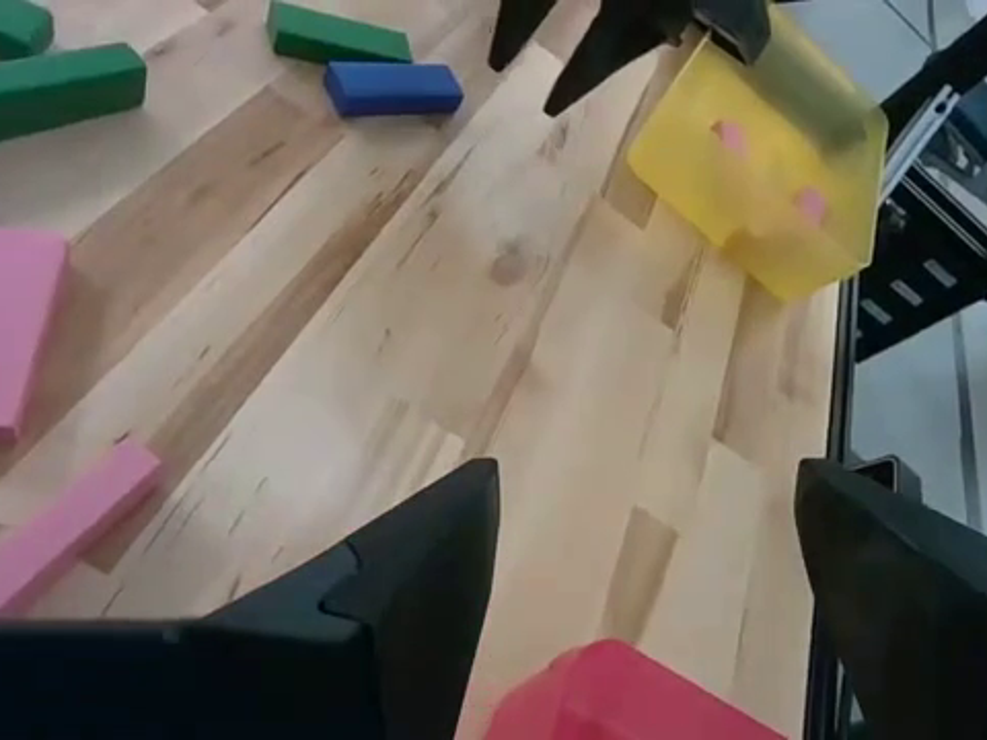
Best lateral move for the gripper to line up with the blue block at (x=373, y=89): left.
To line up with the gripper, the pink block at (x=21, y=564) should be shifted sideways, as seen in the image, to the right.
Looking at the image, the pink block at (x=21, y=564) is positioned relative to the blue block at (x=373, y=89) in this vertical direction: down.
